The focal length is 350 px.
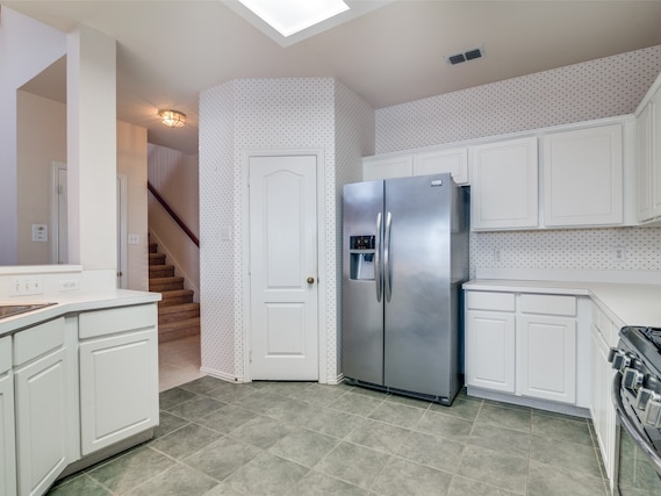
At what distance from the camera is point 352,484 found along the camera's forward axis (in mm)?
1745

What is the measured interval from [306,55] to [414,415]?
113 inches

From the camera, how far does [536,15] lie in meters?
2.29

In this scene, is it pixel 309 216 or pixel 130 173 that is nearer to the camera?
pixel 309 216

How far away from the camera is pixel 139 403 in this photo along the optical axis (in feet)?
6.61

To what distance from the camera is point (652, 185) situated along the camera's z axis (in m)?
2.13

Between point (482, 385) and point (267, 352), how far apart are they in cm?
181

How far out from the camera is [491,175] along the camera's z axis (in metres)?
2.92

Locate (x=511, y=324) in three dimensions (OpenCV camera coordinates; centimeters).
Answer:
(134, 57, 258)

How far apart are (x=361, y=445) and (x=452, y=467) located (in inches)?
20.4

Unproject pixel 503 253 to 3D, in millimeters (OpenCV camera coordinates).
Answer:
(1563, 52, 3143)

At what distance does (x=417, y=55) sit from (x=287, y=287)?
87.3 inches

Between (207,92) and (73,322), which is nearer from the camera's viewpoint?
(73,322)

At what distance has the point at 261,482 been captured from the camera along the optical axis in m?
1.77

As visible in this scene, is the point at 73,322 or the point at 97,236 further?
the point at 97,236

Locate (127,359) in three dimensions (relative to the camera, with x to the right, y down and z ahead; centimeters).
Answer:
(-115, 63, 195)

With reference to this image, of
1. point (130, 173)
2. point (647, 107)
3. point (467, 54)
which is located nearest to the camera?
point (647, 107)

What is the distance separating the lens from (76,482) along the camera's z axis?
1.76 m

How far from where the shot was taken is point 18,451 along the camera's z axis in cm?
138

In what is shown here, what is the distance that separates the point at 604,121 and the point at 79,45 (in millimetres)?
3741

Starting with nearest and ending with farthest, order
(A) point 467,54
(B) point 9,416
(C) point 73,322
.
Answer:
(B) point 9,416
(C) point 73,322
(A) point 467,54

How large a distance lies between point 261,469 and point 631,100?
3.72m

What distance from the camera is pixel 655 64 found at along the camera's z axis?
8.74 ft
